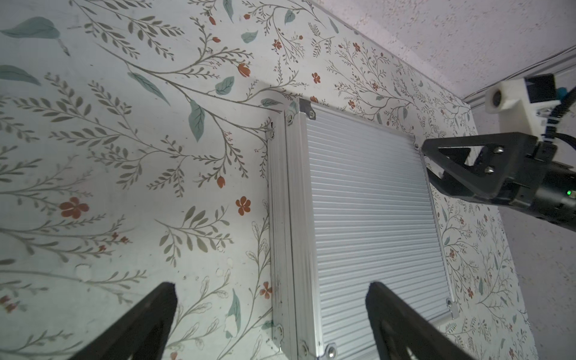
Work out how far left or right the case near (x=355, y=221) is from the claw.
right by 7.2 centimeters
Depth estimate for the case near (x=355, y=221), please.
18.5 centimeters
